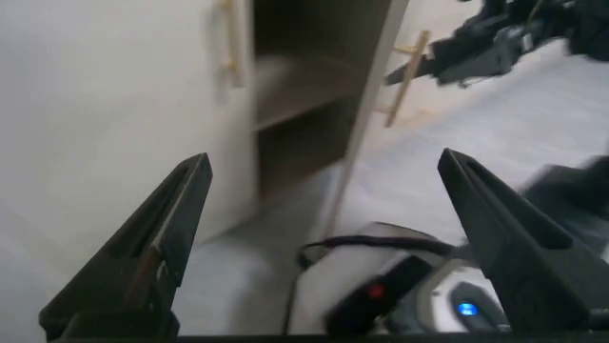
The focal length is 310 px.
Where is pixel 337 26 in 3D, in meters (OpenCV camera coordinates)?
(0.091, -0.402, 0.833)

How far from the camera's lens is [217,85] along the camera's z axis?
0.490 meters

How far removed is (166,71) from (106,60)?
0.076 meters

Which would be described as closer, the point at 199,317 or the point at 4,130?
the point at 4,130

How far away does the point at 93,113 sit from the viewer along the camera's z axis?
395 mm

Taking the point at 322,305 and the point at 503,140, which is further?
the point at 503,140

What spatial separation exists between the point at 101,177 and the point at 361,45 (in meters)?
0.650

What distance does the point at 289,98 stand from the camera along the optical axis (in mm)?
682

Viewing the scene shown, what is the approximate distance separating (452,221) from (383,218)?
0.754ft

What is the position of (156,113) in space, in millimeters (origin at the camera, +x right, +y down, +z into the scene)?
(-218, -91, 456)

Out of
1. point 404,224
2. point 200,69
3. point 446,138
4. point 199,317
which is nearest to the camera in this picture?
point 200,69

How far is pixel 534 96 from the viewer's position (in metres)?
1.500

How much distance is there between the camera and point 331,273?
62.3 centimetres

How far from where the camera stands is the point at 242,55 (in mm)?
474

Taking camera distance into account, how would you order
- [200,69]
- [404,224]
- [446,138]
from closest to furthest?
[200,69] → [404,224] → [446,138]

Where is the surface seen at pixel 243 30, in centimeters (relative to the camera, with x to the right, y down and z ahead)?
(-8.7, -20.7, 44.4)

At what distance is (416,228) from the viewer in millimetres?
968

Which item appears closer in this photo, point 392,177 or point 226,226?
point 226,226

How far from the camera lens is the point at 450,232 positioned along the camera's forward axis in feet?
3.197

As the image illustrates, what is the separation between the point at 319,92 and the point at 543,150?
1.121 m

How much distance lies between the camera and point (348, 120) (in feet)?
3.177

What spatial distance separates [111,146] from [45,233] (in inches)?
7.24

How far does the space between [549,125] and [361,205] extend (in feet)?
3.450
